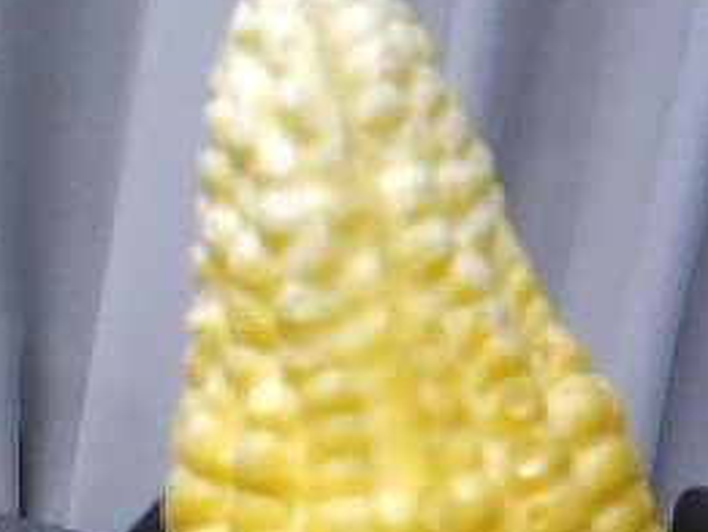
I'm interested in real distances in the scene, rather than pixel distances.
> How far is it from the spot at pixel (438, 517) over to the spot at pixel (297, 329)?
0.6 inches.
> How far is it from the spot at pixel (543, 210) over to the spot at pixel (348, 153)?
25.2 inches.
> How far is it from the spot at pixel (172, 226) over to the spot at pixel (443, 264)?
26.4 inches.
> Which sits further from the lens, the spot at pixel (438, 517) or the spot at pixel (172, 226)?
The spot at pixel (172, 226).
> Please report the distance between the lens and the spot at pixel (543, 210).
28.5 inches.
